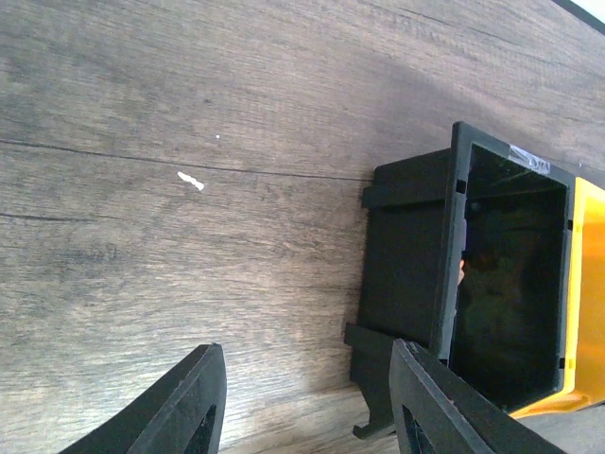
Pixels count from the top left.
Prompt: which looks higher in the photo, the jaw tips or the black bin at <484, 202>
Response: The black bin at <484, 202> is higher in the photo.

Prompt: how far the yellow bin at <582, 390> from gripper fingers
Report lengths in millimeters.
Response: approx 336 mm

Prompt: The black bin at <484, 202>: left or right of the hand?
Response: I'm going with right.

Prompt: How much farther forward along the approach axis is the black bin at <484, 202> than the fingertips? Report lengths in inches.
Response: Close to 8.0 in.

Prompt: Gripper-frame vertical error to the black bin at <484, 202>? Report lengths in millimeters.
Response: In the gripper's own frame, the vertical correction needed to align with the black bin at <484, 202> is 31 mm down.

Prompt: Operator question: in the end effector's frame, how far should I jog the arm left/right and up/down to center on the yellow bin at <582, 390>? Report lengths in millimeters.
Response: The gripper should go 235 mm to the right and 184 mm down.

